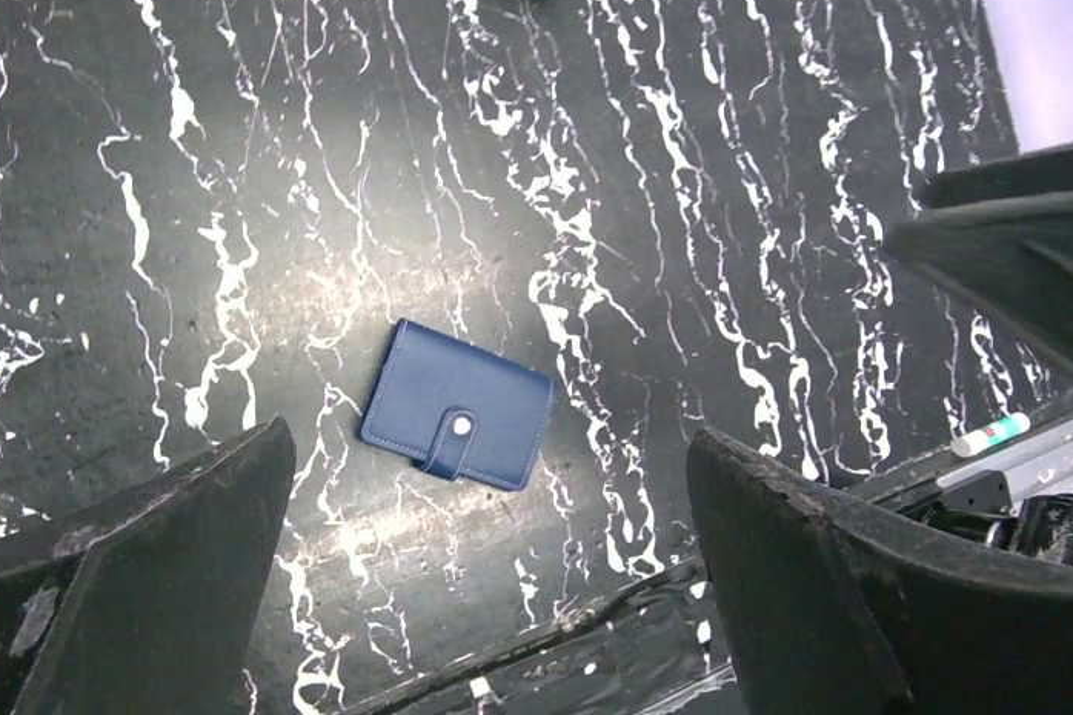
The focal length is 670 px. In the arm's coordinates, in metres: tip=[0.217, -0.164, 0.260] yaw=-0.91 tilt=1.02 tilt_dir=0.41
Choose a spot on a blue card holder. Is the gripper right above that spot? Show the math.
Blue card holder: at (460, 406)
Spot straight below the gripper: (328, 423)
Gap right in the image ≈ 0.074 m
Gap up in the image ≈ 0.009 m
Image right, in the arm's axes = (cos(yaw), sin(yaw)) = (cos(-0.91), sin(-0.91)) = (0.614, -0.790)
Image up, in the arm's axes = (-sin(yaw), cos(yaw)) = (0.790, 0.614)
Move = gap right × image right + gap up × image up = 0.074 × (0.614, -0.790) + 0.009 × (0.790, 0.614) = (0.053, -0.053) m
New position = tip + move = (0.217, -0.164) + (0.053, -0.053) = (0.270, -0.217) m
Distance to move = √(0.053² + (-0.053)²) = 0.075 m
Lined up (within 0.02 m)? 0.075 ≥ 0.02, so no
